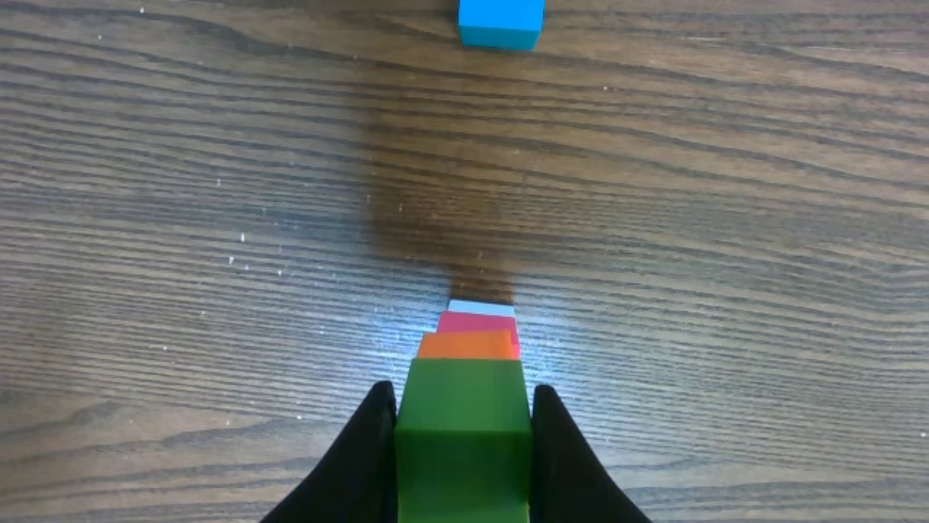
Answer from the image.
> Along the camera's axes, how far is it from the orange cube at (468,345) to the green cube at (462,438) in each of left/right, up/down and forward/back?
left: 1 mm; down: 10 mm; back: 36 mm
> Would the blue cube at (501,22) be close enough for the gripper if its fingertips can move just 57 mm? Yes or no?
no
